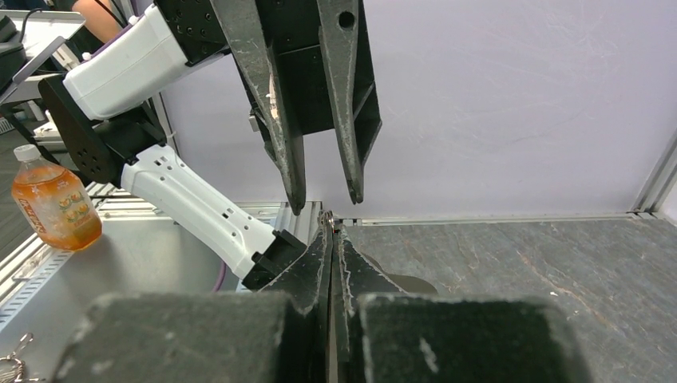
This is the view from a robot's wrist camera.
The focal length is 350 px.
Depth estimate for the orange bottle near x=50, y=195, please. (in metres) 0.581 metres
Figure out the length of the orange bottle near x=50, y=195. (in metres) 0.204 metres
